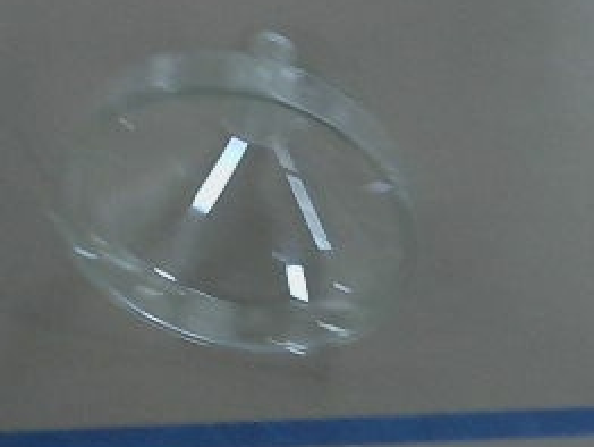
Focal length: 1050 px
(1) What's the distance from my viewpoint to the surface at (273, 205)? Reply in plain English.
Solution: From the lens, the surface at (273, 205) is about 38.7cm away.
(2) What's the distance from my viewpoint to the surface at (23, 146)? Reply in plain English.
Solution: From the lens, the surface at (23, 146) is about 38.9cm away.
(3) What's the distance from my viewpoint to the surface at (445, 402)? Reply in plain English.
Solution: From the lens, the surface at (445, 402) is about 37.2cm away.
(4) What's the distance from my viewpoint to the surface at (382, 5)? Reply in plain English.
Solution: From the lens, the surface at (382, 5) is about 41.0cm away.
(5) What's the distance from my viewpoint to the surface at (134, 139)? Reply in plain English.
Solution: From the lens, the surface at (134, 139) is about 39.1cm away.
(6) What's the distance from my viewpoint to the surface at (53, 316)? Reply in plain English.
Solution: From the lens, the surface at (53, 316) is about 37.4cm away.
